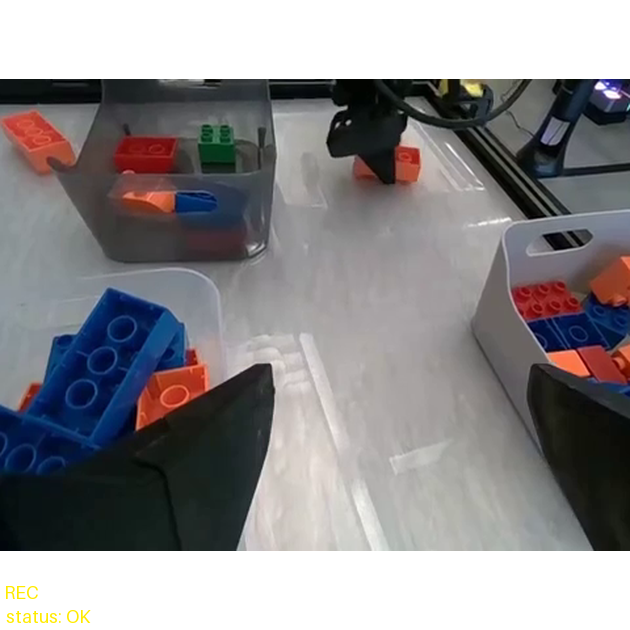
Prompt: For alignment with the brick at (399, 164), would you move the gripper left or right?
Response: right

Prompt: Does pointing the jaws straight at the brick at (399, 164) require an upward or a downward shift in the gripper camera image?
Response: up

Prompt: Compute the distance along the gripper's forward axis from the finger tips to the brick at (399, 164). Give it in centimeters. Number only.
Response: 35.0

